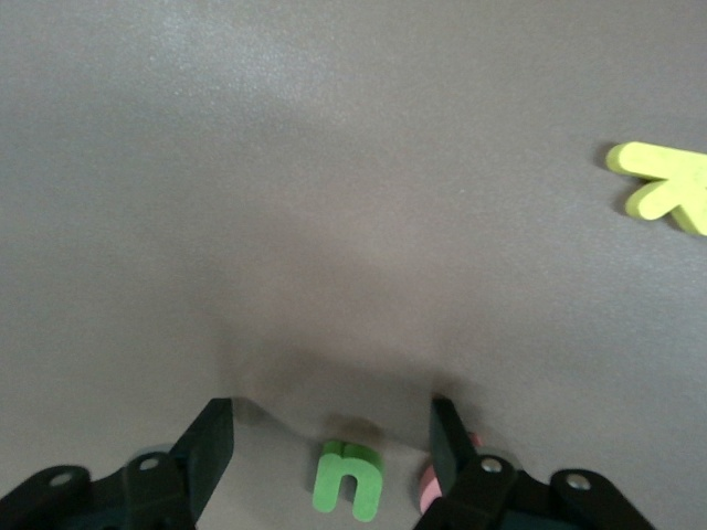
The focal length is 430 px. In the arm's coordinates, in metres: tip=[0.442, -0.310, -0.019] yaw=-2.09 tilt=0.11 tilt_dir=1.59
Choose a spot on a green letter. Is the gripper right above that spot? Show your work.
Green letter: at (367, 500)
Where the gripper would land: (330, 431)
Error right in the image ≈ 0.015 m
Error up in the image ≈ -0.016 m
Image right, in the arm's axes = (cos(yaw), sin(yaw)) = (cos(-2.09), sin(-2.09)) = (-0.496, -0.868)
Image up, in the arm's axes = (-sin(yaw), cos(yaw)) = (0.868, -0.496)
Move = error right * image right + error up * image up = 0.015 * (-0.496, -0.868) + (-0.016) * (0.868, -0.496) = (-0.021, -0.005) m
New position = tip + move = (0.442, -0.310) + (-0.021, -0.005) = (0.421, -0.315) m
Length of the move = sqrt((-0.021)^2 + (-0.005)^2) = 0.022 m
Lined up (within 0.02 m)? 0.022 >= 0.02, so no
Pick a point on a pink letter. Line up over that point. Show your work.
Pink letter: at (433, 481)
Where the gripper would land: (330, 431)
Error right in the image ≈ 0.038 m
Error up in the image ≈ -0.007 m
Image right, in the arm's axes = (cos(yaw), sin(yaw)) = (cos(-2.09), sin(-2.09)) = (-0.496, -0.868)
Image up, in the arm's axes = (-sin(yaw), cos(yaw)) = (0.868, -0.496)
Move = error right * image right + error up * image up = 0.038 * (-0.496, -0.868) + (-0.007) * (0.868, -0.496) = (-0.025, -0.030) m
New position = tip + move = (0.442, -0.310) + (-0.025, -0.030) = (0.417, -0.340) m
Length of the move = sqrt((-0.025)^2 + (-0.030)^2) = 0.039 m
Lined up before moving (within 0.02 m)? 0.039 >= 0.02, so no
